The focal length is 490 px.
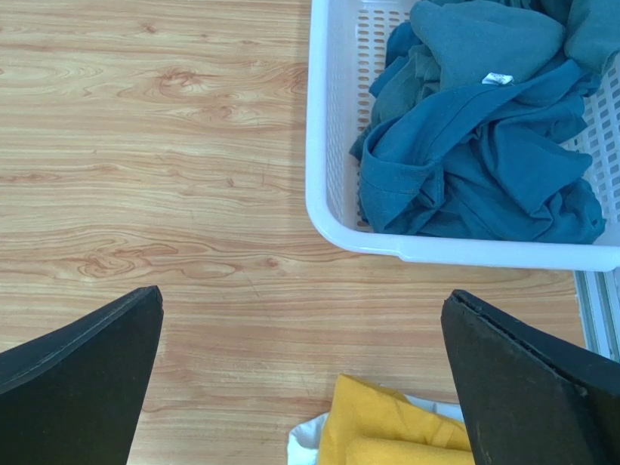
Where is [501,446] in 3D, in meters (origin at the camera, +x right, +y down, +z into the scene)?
(0.042, 0.047, 0.106)

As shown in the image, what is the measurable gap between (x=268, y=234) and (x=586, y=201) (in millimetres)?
246

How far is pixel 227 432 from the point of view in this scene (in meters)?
0.363

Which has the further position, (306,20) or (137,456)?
(306,20)

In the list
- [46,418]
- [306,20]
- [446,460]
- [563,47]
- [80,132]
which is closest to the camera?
[46,418]

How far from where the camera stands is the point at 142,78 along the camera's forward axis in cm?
47.2

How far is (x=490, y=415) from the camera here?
0.365ft

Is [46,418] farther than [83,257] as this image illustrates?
No

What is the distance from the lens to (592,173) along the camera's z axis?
39.1cm

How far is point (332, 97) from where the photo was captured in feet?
1.157

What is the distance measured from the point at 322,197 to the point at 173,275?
17.5cm

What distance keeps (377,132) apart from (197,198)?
0.168 meters

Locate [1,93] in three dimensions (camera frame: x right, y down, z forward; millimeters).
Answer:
(-294, -132, 457)

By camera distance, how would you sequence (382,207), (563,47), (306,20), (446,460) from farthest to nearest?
1. (306,20)
2. (563,47)
3. (382,207)
4. (446,460)

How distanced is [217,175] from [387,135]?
164mm

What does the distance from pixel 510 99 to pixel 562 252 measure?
115 millimetres

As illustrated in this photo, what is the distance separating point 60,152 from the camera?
439mm

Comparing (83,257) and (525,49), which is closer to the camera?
(525,49)

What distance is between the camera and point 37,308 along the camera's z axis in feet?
1.270

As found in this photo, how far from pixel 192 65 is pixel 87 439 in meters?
0.441

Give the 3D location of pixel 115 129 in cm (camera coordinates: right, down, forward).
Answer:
(-18.1, -9.6, 45.1)

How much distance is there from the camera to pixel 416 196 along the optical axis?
356mm

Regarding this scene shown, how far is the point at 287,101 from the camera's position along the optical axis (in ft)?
1.551
